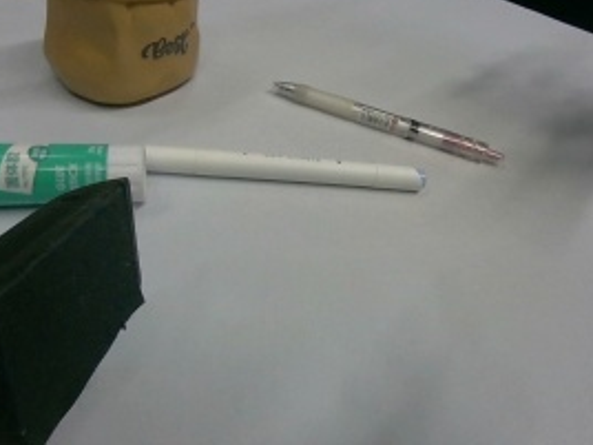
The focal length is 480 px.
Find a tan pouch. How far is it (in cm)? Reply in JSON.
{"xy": [120, 29], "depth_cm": 23.9}
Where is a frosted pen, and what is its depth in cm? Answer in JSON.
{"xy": [169, 160], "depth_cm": 22.8}
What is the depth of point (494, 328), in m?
0.199
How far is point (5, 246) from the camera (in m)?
0.065
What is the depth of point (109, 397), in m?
0.149
